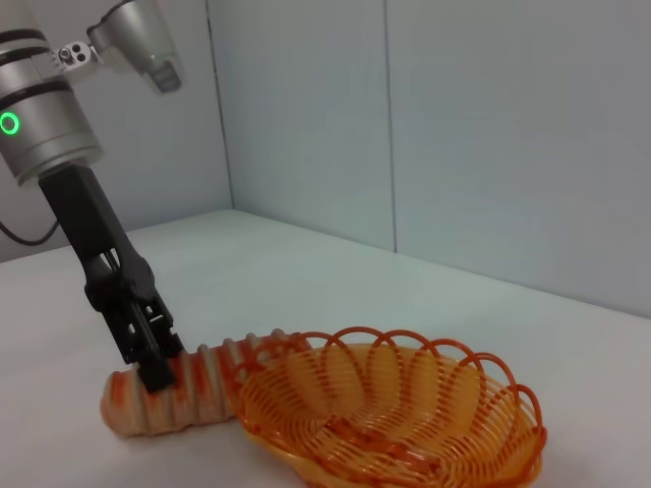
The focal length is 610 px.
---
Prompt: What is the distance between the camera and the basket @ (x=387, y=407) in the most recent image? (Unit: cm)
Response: 40.2 centimetres

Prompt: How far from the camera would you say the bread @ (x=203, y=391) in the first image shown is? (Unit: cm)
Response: 41.1 centimetres

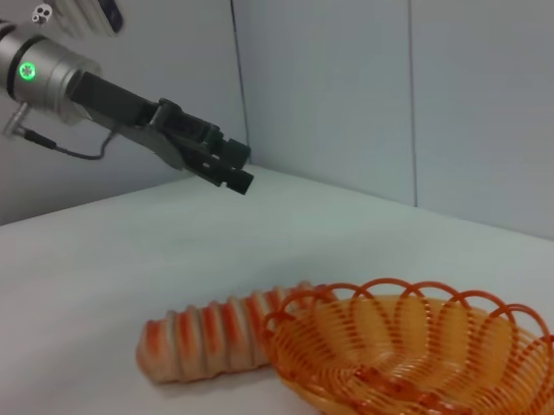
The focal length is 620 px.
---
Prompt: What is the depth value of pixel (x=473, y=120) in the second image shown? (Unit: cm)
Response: 64.4 centimetres

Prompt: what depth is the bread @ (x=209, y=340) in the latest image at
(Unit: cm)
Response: 42.6 centimetres

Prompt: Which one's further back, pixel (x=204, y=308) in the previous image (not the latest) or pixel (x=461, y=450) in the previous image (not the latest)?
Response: pixel (x=204, y=308) in the previous image (not the latest)

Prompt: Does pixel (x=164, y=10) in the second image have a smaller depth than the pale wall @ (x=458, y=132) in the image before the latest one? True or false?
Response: false

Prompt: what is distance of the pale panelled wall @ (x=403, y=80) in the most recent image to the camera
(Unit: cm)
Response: 71.5 centimetres

